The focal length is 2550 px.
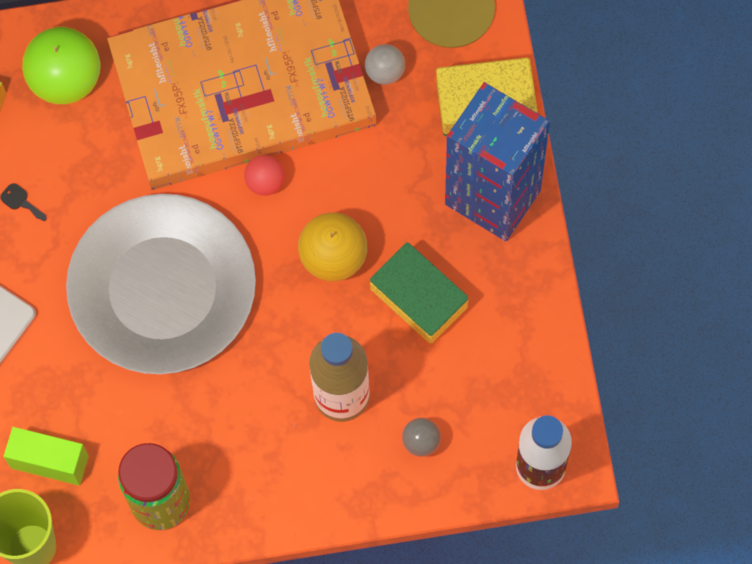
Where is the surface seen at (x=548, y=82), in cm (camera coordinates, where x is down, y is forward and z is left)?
(-28.3, 362.7, -24.6)

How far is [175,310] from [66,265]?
0.126m

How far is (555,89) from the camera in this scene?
3624 millimetres

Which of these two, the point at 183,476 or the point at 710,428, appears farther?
the point at 710,428

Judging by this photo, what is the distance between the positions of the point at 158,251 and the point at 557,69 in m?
1.115

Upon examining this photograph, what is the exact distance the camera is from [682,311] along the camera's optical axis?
138.57 inches

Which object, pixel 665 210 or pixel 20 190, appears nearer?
pixel 20 190

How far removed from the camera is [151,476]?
8.067ft

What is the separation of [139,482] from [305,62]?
51.2cm

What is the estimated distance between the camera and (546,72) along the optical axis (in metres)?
3.632

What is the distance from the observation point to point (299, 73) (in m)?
2.696

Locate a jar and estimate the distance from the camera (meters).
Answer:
(153, 486), 2.456 meters

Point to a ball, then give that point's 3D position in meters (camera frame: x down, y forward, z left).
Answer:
(421,437), at (0.156, 2.564, -0.045)

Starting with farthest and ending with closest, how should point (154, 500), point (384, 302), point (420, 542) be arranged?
point (420, 542) → point (384, 302) → point (154, 500)

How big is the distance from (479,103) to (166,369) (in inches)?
16.81

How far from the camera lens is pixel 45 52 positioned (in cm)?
266.2

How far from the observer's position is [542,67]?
11.923 ft

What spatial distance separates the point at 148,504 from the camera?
2.469 metres

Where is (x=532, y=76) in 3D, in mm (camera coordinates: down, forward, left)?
(-217, 2686, -164)
